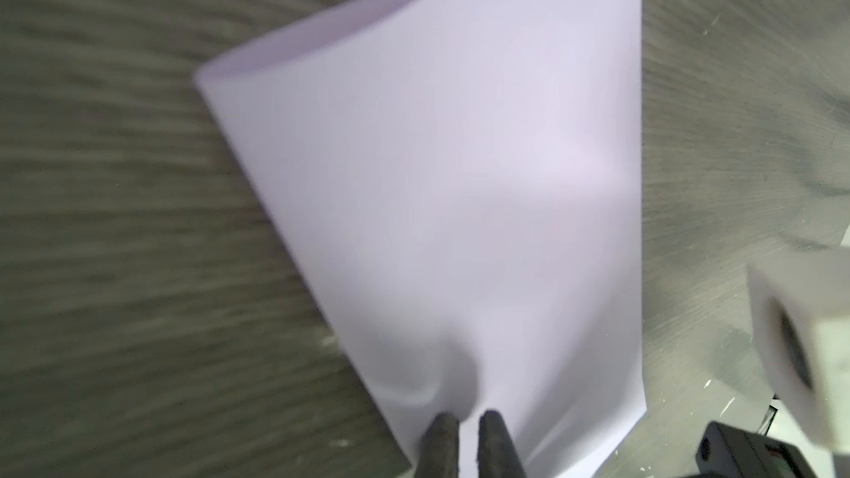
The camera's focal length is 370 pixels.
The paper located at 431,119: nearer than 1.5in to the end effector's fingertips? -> No
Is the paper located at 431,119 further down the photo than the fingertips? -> No
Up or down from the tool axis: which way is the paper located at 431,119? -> Up
